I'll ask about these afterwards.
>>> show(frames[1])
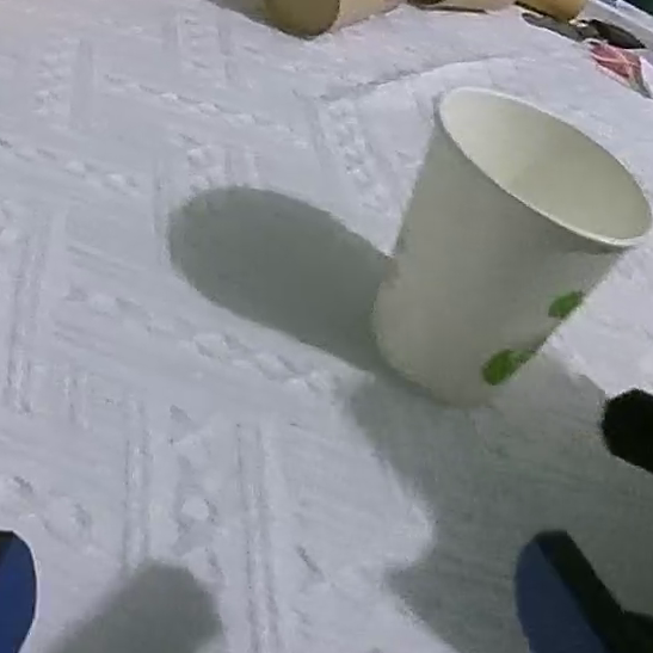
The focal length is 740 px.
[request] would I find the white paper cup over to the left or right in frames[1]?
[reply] right
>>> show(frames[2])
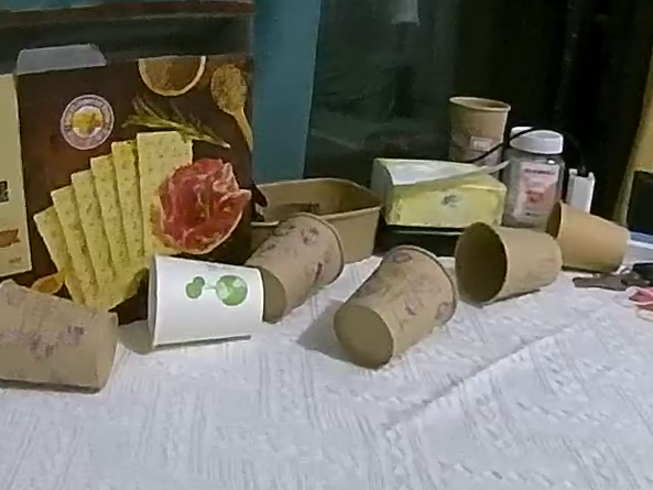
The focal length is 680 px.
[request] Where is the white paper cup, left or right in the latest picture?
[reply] left
